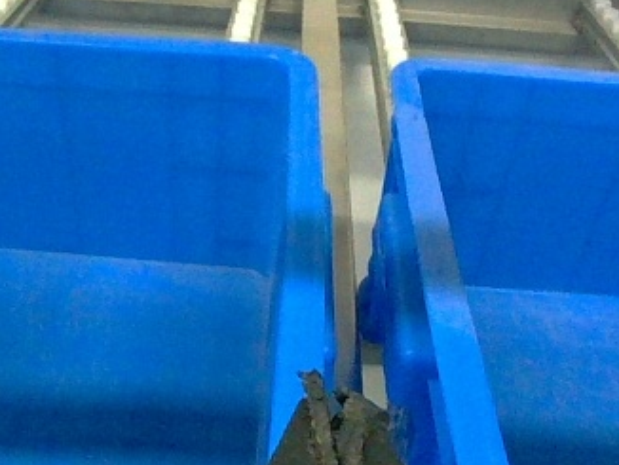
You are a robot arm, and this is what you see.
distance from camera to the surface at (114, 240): 49.5 cm
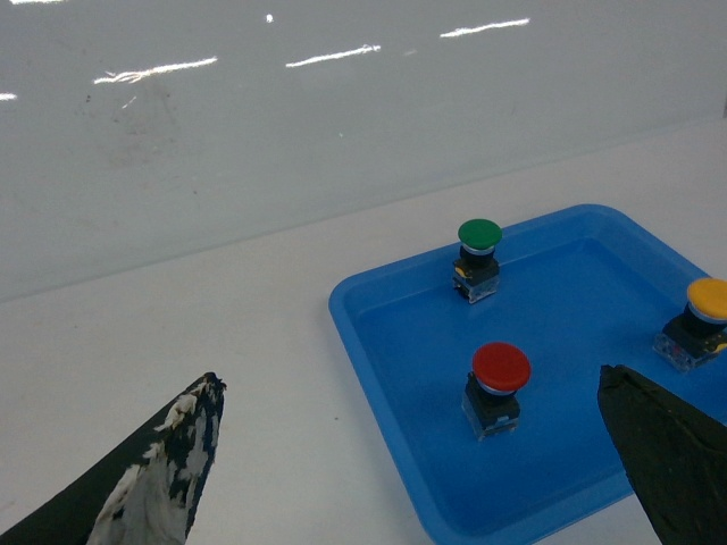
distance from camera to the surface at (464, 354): 39.7 cm
